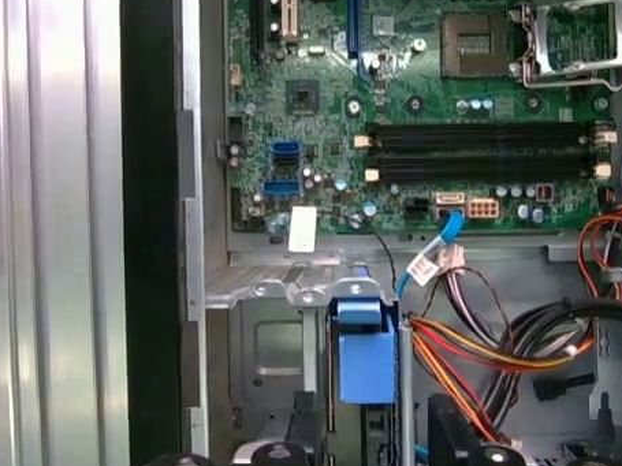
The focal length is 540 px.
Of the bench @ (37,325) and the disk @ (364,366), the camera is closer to the disk.
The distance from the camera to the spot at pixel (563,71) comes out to 32 cm.
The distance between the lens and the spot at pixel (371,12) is 34 cm.
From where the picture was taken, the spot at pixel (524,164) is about 33 cm away.
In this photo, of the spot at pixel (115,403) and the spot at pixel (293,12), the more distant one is the spot at pixel (115,403).
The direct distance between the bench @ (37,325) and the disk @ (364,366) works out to 27 cm.
